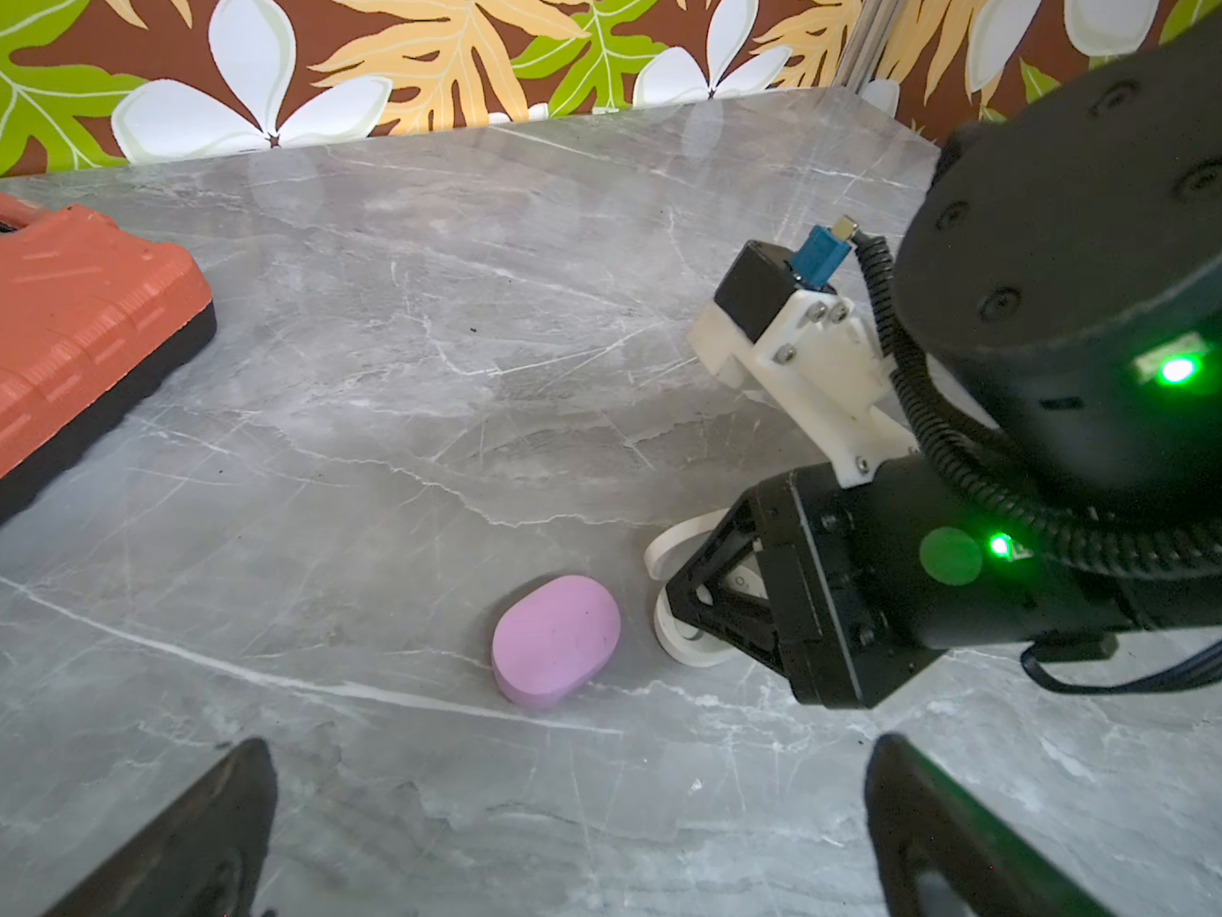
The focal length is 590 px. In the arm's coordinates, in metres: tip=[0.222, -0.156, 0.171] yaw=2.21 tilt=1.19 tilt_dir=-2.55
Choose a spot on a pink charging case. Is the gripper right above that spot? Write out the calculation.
Pink charging case: at (555, 637)
Where the gripper would land: (503, 906)
Gap right in the image: about 0.014 m
Gap up in the image: about 0.083 m
Image right, in the arm's axes = (cos(yaw), sin(yaw)) = (cos(2.21), sin(2.21)) = (-0.597, 0.803)
Image up, in the arm's axes = (-sin(yaw), cos(yaw)) = (-0.803, -0.597)
Move = gap right * image right + gap up * image up = 0.014 * (-0.597, 0.803) + 0.083 * (-0.803, -0.597) = (-0.075, -0.038) m
New position = tip + move = (0.222, -0.156) + (-0.075, -0.038) = (0.147, -0.194) m
Distance to move = sqrt((-0.075)^2 + (-0.038)^2) = 0.084 m
Lined up (within 0.02 m)? 0.084 >= 0.02, so no
